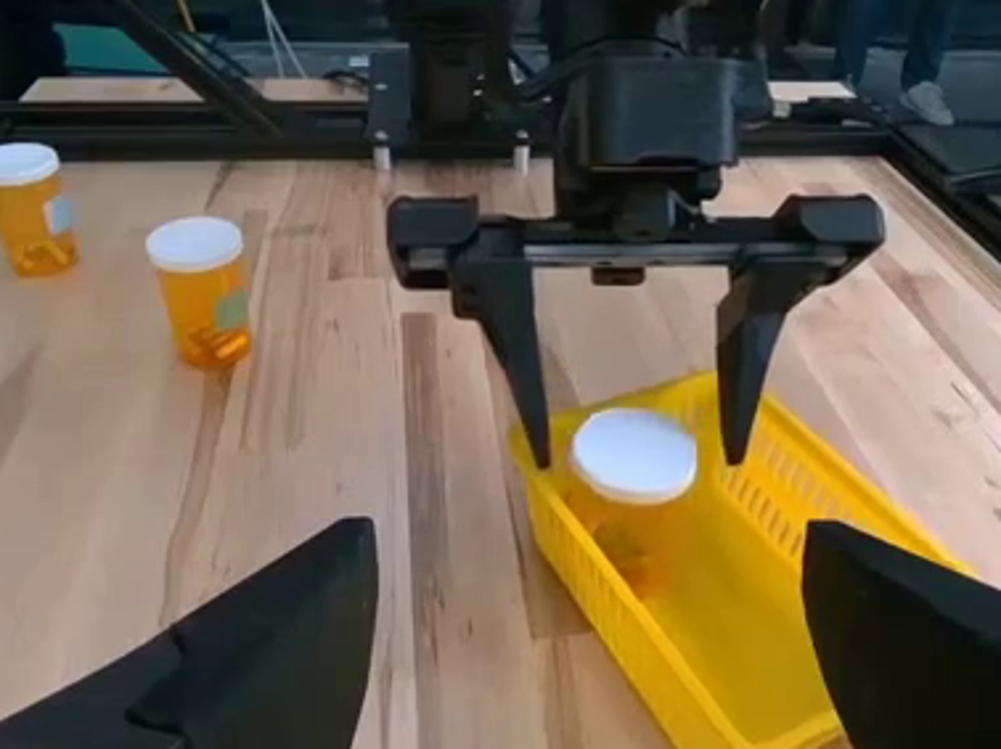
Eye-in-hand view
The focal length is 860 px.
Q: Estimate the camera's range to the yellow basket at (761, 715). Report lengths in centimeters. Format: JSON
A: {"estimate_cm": 30.5}
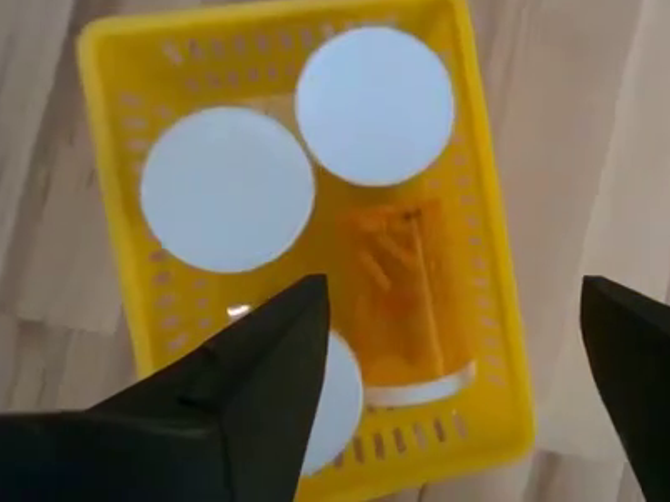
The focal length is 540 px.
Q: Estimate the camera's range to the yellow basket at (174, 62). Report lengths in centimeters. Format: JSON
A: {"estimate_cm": 16.3}
